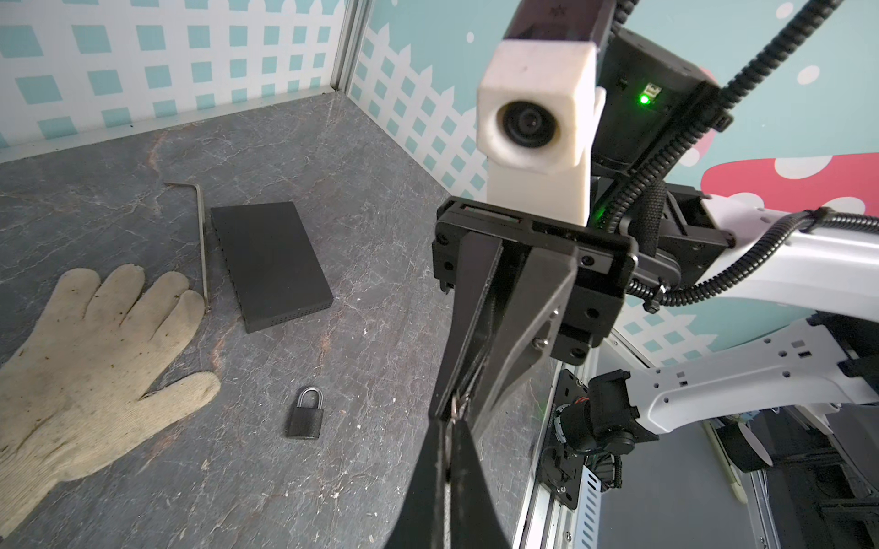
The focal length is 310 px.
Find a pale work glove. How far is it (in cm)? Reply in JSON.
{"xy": [111, 336], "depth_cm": 29.6}
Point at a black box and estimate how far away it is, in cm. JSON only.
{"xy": [279, 281], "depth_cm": 38.2}
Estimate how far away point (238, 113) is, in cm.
52.0
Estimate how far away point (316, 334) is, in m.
0.397
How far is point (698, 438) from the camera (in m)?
0.671
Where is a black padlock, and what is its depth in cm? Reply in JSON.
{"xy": [306, 418], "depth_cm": 33.6}
